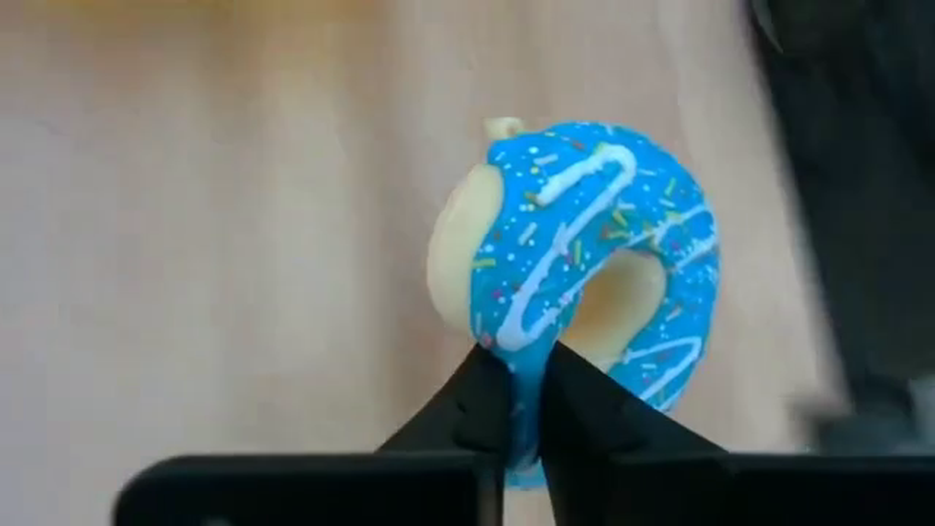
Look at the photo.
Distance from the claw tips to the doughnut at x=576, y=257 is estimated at 3.0 centimetres.
